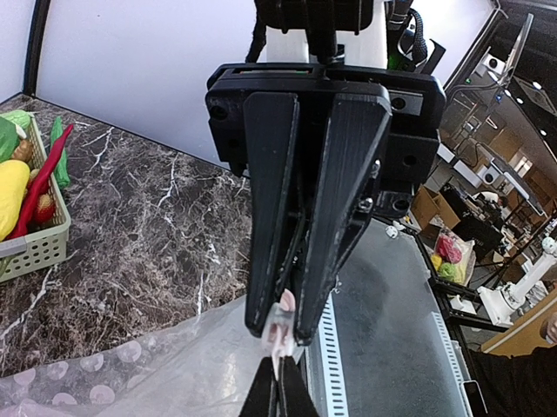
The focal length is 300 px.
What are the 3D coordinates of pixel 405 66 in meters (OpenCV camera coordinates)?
(0.100, -0.107, 0.190)

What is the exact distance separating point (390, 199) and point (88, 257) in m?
0.402

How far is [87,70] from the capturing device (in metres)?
0.590

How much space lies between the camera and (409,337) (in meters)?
0.550

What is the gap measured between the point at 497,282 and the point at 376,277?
3304 millimetres

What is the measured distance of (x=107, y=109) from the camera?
65.5 cm

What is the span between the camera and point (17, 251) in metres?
0.250

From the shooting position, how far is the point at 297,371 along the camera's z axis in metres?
0.079

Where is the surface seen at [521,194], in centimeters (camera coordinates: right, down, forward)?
(51.3, -3.2, 46.1)

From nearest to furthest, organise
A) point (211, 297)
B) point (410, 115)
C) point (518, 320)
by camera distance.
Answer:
point (410, 115) → point (211, 297) → point (518, 320)

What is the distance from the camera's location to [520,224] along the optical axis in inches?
133.47

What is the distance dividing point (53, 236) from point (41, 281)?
0.073 metres

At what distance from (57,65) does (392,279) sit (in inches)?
39.84

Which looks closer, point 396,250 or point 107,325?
point 107,325

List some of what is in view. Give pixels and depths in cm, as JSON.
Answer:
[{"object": "yellow corn", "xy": [10, 195], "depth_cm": 24.8}, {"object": "red chili", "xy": [43, 178], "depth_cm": 30.8}, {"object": "pale green basket", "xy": [39, 248], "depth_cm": 28.6}]

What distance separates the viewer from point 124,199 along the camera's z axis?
0.481 meters

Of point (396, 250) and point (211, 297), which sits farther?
point (396, 250)

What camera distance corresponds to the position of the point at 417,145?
0.374 ft
